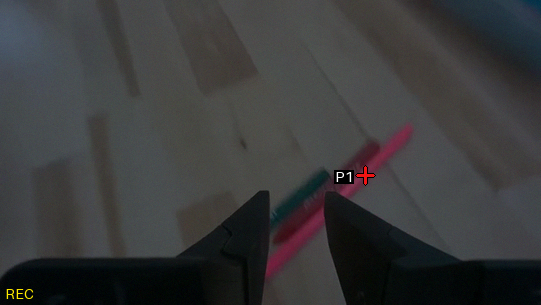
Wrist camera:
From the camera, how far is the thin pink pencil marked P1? 6.7 in
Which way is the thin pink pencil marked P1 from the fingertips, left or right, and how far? 1.9 in right
